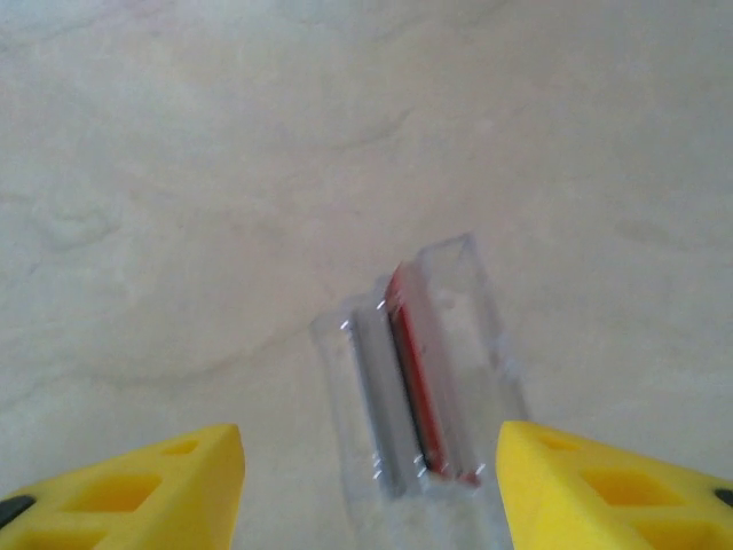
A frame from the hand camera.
The extra depth of the surface at 470,22 over the surface at 154,453 is 242 millimetres.
In camera coordinates, the surface at 323,480 has a depth of 270 millimetres.
Looking through the camera, the surface at 141,305 is about 332 millimetres away.
The red card near 415,378 has a depth from the camera of 264 millimetres.
Of the surface at 34,392 and the surface at 586,100, the shallower in depth is the surface at 586,100.
Seen from the camera, the surface at 569,96 lies at a depth of 289 millimetres.
A string stretched from the surface at 586,100 to the red card near 415,378 would measure 207 millimetres.
